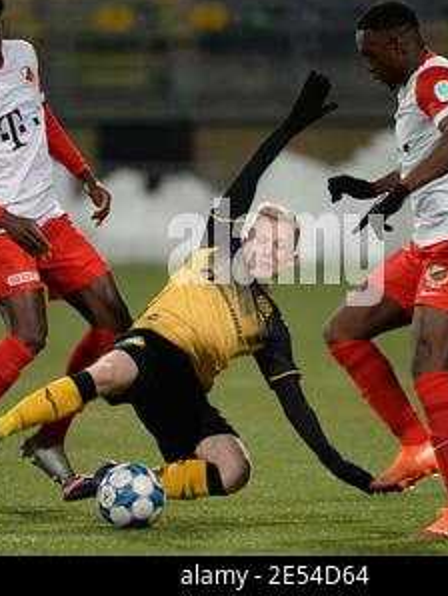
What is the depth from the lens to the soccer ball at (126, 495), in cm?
1553.1
